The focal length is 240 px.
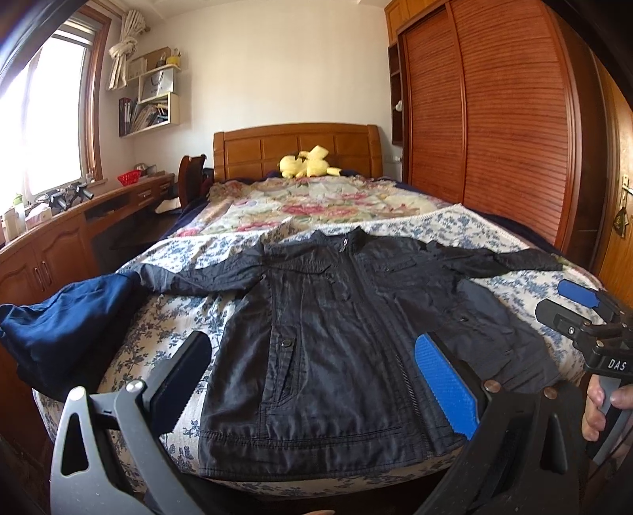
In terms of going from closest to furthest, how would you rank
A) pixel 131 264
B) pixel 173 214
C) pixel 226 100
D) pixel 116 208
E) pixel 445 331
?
pixel 445 331
pixel 131 264
pixel 116 208
pixel 173 214
pixel 226 100

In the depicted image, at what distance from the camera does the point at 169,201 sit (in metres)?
1.550

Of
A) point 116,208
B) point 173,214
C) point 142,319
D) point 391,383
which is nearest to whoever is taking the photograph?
point 391,383

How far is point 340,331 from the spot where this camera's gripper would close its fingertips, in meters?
0.255

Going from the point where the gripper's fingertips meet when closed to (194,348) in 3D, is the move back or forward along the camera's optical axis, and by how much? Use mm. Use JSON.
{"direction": "back", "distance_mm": 40}

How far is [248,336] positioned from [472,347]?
35.0 cm

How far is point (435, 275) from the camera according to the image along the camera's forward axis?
52.7 cm

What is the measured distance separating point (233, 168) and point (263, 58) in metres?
1.092

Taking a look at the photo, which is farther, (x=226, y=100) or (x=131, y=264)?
(x=226, y=100)

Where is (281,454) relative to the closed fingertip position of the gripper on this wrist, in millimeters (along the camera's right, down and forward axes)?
(-34, 161, 60)

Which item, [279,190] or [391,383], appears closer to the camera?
[391,383]

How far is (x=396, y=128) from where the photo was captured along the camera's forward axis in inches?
76.20

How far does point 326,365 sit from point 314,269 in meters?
0.326

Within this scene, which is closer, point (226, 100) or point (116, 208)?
point (116, 208)

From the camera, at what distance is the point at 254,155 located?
1.863 meters

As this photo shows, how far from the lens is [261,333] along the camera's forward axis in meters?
0.379

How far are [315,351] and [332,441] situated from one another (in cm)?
13.9

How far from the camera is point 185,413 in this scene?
22.6 centimetres

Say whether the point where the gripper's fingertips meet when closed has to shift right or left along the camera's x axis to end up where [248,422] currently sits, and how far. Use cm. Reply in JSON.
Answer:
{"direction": "left", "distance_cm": 7.0}

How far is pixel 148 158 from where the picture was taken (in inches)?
69.56

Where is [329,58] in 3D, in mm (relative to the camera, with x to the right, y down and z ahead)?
(140, -1865, 1620)

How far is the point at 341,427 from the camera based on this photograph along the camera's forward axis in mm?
218

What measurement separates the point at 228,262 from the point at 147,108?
1.985 metres

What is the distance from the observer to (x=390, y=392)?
0.254m

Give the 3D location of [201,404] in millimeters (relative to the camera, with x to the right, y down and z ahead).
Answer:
(-140, 175, 242)

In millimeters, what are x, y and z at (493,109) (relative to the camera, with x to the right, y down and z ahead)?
(856, -736, 747)

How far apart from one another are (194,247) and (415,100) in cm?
177.8
